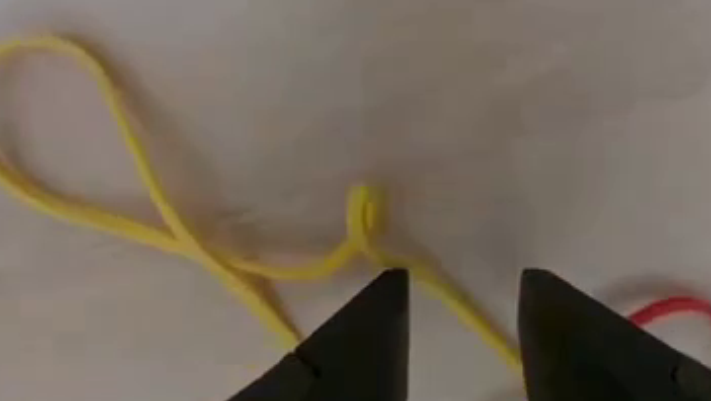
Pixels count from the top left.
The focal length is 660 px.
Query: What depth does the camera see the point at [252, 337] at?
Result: 0.120 metres, roughly.
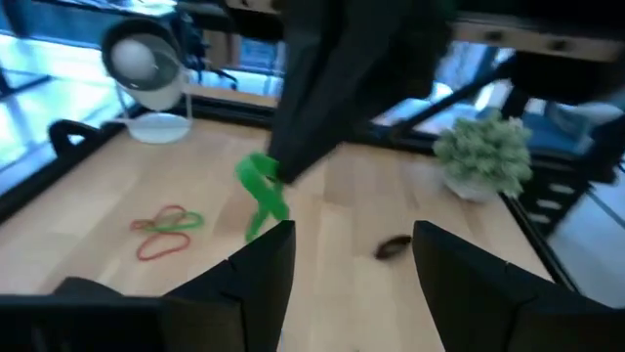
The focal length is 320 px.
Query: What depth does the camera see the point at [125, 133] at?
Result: 0.574 metres, roughly.
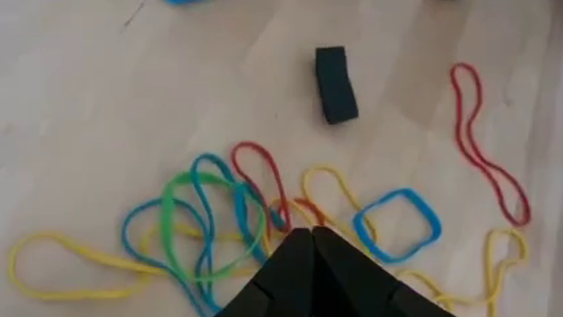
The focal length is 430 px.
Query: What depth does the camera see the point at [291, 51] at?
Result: 0.290 metres, roughly.
